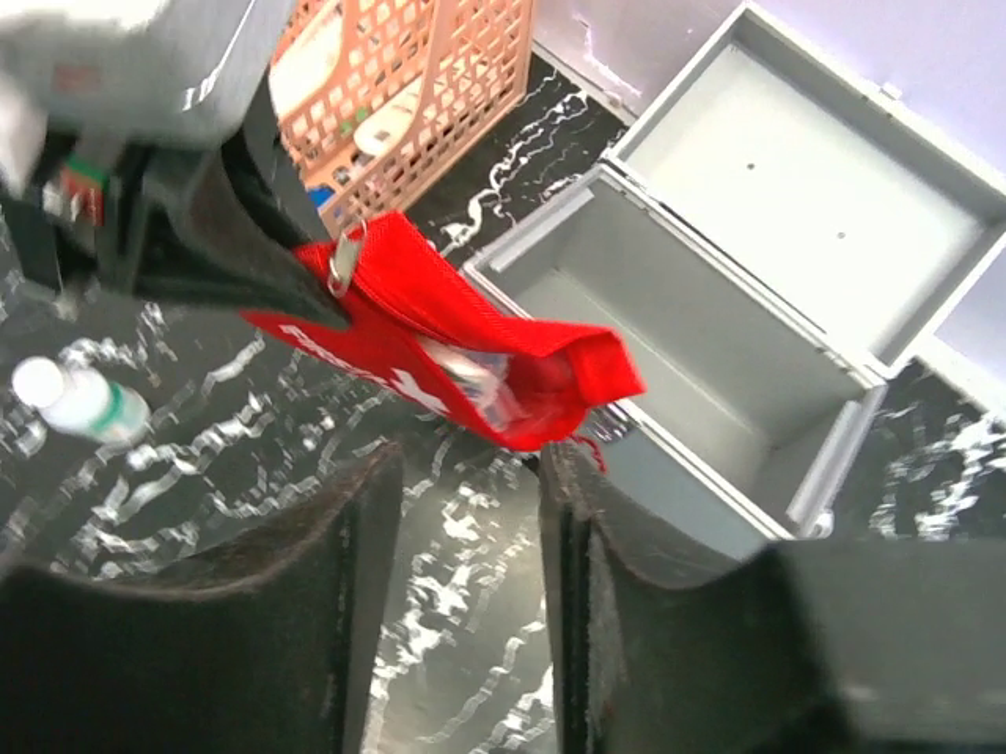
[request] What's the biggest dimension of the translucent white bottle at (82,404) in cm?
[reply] Around 9.9 cm
